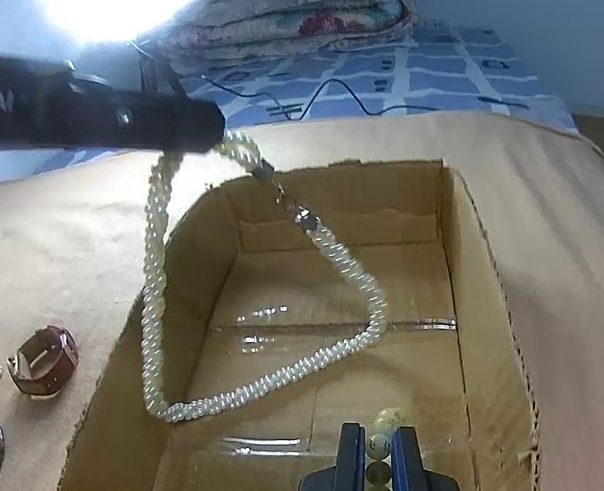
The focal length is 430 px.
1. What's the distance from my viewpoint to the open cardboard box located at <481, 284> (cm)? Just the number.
19.8
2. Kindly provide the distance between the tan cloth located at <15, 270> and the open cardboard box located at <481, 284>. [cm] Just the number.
48.0
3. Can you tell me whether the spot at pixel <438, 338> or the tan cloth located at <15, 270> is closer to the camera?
spot at pixel <438, 338>
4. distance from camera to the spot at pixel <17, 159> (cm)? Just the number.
77.5
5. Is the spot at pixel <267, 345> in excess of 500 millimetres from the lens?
No
